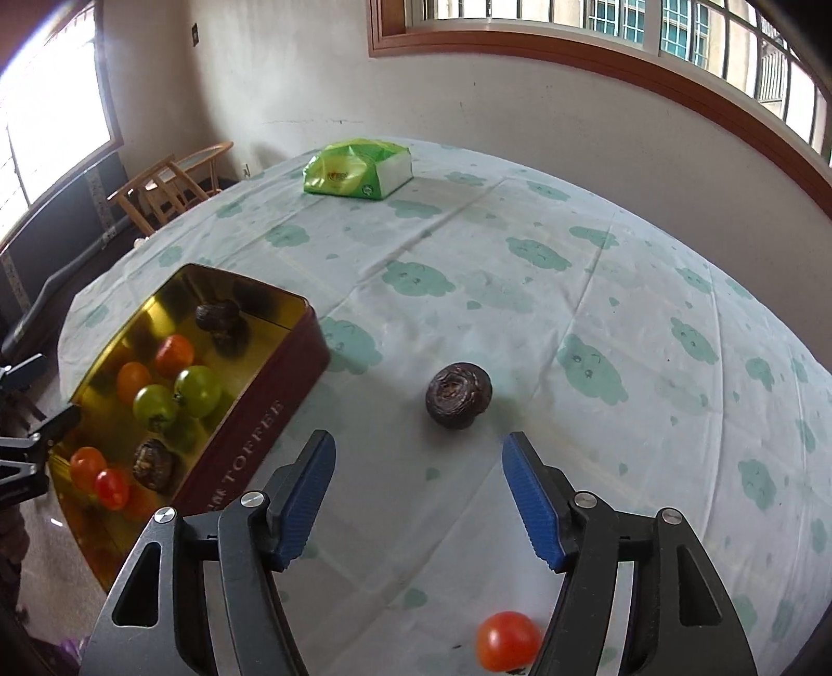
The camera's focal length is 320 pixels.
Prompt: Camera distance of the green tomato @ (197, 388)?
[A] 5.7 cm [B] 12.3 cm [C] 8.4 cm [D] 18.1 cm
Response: D

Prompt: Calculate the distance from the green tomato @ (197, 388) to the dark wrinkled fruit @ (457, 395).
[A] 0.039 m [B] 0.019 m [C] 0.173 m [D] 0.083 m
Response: C

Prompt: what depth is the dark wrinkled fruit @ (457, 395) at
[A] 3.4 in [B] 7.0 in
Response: B

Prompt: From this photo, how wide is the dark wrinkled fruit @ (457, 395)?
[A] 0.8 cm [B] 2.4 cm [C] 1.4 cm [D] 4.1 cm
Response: D

